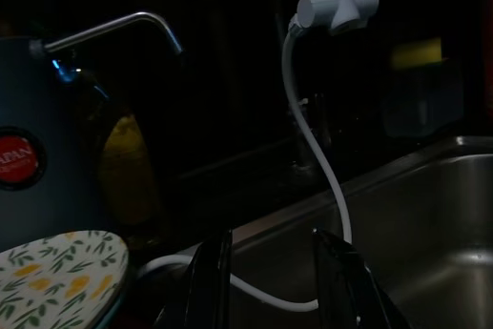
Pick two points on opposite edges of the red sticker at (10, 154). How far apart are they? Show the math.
Real size ≈ 3.6 cm
Edge pixels: (10, 135), (10, 182)
Size in pixels = 182 − 135 = 47 px
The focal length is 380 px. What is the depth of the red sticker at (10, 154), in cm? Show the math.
Distance = focal length × real size ÷ size in pixels = 380 × 3.6 ÷ 47 = 29.1 cm
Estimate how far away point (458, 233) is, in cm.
60.1
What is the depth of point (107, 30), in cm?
29.5
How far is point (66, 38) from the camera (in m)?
0.297
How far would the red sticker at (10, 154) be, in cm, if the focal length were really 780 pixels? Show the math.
Distance = focal length × real size ÷ size in pixels = 780 × 3.6 ÷ 47 = 59.7 cm
